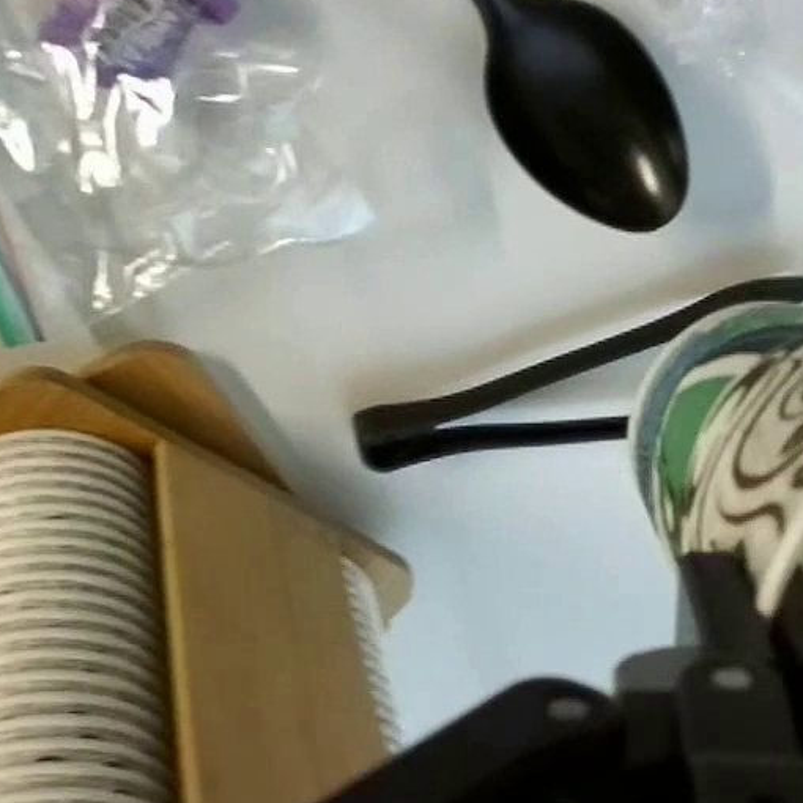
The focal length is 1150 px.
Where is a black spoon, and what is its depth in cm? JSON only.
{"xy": [584, 114], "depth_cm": 44.0}
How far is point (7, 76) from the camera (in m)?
0.401
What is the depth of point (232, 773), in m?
0.378
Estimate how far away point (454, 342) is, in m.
0.533
